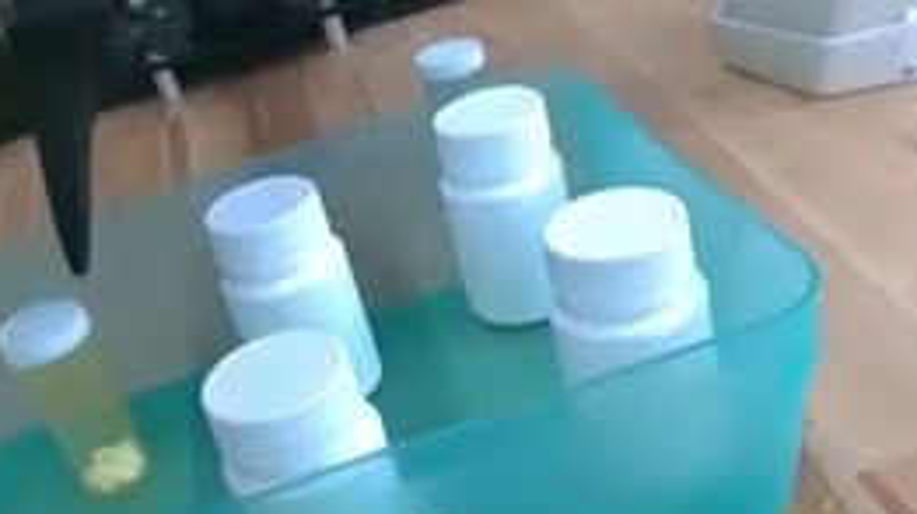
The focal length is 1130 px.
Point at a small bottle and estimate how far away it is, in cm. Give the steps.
Location: (47, 340)
Edge pixels: (32, 306), (125, 494)
Size in pixels = √((125 − 32)² + (494 − 306)²) = 210 px
Actual size ≈ 6.8 cm
Depth = focal length × actual size ÷ size in pixels = 1130 × 6.8 ÷ 210 = 36.6 cm
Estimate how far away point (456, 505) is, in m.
0.255
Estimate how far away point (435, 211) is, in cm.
41.1
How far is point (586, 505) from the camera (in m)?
0.264
